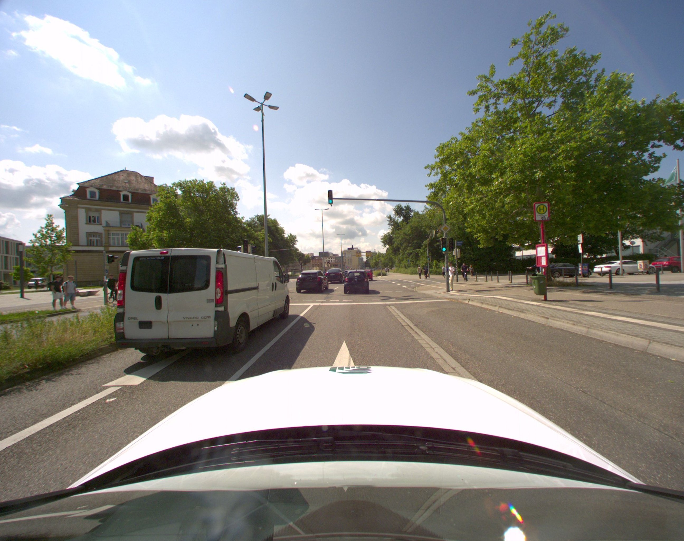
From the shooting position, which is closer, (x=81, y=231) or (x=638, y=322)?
(x=638, y=322)

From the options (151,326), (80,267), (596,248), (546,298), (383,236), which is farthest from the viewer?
(383,236)

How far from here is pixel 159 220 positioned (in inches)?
1385

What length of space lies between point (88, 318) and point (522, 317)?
10500mm

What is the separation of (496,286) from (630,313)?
1034cm

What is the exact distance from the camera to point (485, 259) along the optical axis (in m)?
38.5

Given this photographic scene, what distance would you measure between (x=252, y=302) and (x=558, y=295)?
1053cm

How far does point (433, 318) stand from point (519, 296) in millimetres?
4657

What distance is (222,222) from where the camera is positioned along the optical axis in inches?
1618

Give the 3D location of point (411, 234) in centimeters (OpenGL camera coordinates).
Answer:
(1338, 715, -5322)

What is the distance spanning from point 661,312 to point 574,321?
2.27 m

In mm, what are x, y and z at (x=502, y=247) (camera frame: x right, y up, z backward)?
(22821, 3038, -37512)

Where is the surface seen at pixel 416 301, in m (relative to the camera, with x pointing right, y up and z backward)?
(3.23, -1.46, -11.87)

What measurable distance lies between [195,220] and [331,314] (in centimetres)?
3354

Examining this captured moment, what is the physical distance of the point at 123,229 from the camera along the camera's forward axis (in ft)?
148

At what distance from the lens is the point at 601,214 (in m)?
13.5

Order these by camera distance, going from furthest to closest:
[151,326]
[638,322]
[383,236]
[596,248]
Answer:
[383,236], [596,248], [638,322], [151,326]

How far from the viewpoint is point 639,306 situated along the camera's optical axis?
6.58 meters

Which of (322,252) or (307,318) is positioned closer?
(307,318)

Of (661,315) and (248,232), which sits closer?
(661,315)

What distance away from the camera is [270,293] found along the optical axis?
6693 mm

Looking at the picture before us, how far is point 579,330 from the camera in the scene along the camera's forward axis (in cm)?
524

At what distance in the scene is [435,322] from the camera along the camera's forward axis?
708 cm
